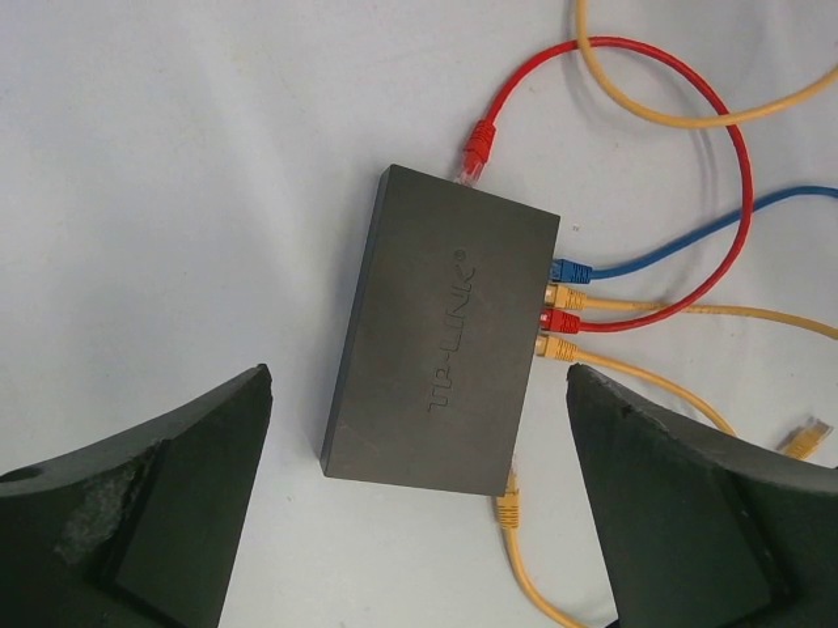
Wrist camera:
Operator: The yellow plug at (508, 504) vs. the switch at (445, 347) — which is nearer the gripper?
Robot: switch
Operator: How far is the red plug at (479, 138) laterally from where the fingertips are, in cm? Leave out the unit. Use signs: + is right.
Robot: +3.3
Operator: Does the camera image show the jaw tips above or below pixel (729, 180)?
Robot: below
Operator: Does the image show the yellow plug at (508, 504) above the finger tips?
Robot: no
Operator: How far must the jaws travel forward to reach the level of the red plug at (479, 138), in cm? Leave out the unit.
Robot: 17.3
